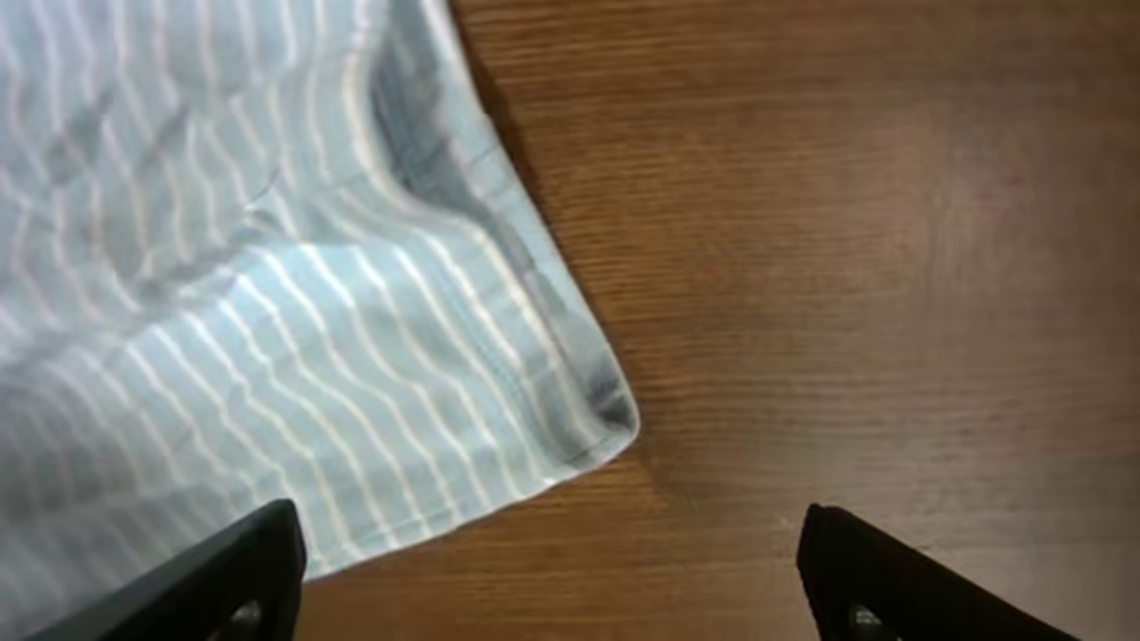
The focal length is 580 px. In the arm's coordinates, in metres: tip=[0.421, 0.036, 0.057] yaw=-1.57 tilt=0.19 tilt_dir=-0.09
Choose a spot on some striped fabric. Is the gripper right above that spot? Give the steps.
Striped fabric: pixel (298, 328)
Spot straight below the gripper: (561, 386)
Error right in the image ≈ -0.072 m
Error up in the image ≈ 0.016 m
Image right, in the arm's axes = (cos(yaw), sin(yaw)) = (cos(-1.57), sin(-1.57)) = (0.001, -1.000)
Image up, in the arm's axes = (-sin(yaw), cos(yaw)) = (1.000, 0.001)
Move = error right * image right + error up * image up = -0.072 * (0.001, -1.000) + 0.016 * (1.000, 0.001) = (0.016, 0.072) m
Goal = tip + move = (0.421, 0.036) + (0.016, 0.072) = (0.437, 0.108) m
Length of the move = sqrt(0.016^2 + 0.072^2) = 0.074 m
Lined up (within 0.02 m)? 0.074 >= 0.02, so no
